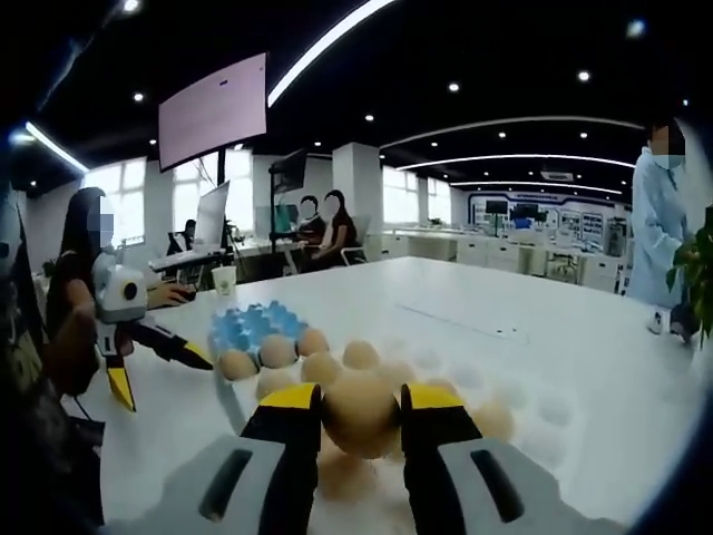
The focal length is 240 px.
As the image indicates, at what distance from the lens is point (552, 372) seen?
0.222m

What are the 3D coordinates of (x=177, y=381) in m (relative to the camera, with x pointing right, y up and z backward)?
(-0.238, -0.138, -0.216)

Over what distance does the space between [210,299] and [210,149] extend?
0.583 meters

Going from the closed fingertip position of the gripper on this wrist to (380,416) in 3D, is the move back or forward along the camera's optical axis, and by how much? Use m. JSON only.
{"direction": "back", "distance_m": 0.036}

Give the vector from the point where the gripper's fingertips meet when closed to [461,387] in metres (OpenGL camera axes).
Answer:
(0.089, -0.054, -0.071)

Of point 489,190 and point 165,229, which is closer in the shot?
point 165,229

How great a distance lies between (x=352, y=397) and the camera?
0.099 meters

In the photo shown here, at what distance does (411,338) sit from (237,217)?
4.661m

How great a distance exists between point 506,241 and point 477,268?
5.523 ft

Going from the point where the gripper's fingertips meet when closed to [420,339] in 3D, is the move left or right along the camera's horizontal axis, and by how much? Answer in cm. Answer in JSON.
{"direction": "right", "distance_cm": 8.7}

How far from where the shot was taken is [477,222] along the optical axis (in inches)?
251.48

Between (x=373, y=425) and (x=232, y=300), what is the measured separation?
1.904ft

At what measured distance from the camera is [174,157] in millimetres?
678

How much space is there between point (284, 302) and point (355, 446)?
501mm

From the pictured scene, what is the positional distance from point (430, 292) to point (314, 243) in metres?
2.110

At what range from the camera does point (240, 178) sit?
400.2cm

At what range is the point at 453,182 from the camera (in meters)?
5.839

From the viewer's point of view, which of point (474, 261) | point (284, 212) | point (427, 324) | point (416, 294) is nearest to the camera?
point (427, 324)

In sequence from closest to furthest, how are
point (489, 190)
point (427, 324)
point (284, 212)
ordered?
point (427, 324) → point (284, 212) → point (489, 190)

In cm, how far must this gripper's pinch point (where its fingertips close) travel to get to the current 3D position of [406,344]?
17.4

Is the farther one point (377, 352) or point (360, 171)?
point (360, 171)

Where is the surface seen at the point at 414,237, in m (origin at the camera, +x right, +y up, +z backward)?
(0.790, 0.556, -3.272)

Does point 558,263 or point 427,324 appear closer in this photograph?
point 427,324

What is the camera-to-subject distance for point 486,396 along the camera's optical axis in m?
0.180

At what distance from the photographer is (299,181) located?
175.2 cm

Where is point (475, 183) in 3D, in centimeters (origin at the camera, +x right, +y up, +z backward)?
(328.0, 266.0, -574.2)

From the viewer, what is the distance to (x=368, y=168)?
443.9cm
